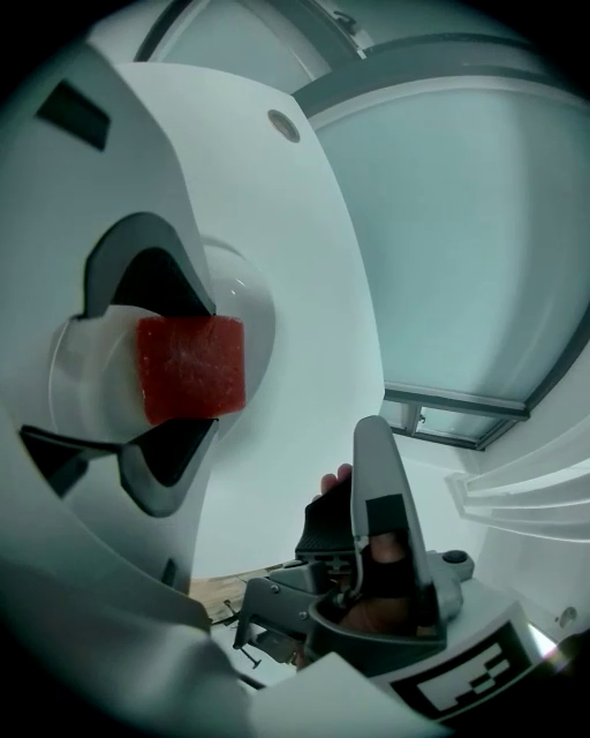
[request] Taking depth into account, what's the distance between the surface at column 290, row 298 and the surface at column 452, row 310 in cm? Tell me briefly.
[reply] Around 76.0 cm, point to point.
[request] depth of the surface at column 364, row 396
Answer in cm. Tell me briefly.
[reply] Approximately 45.6 cm.
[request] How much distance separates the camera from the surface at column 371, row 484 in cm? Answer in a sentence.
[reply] The depth is 8.5 cm.
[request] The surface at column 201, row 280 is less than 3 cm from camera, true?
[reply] No
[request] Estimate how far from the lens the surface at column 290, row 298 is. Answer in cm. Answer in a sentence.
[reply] The surface at column 290, row 298 sits about 20.5 cm away.
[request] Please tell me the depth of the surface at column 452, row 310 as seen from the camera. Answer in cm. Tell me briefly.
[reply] Somewhere near 55.8 cm.
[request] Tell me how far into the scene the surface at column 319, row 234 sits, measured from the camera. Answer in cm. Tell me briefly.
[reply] Somewhere near 21.7 cm.
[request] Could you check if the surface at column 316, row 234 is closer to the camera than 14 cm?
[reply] No
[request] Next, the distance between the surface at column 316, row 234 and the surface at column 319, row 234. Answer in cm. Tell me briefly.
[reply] Just about 0.9 cm.
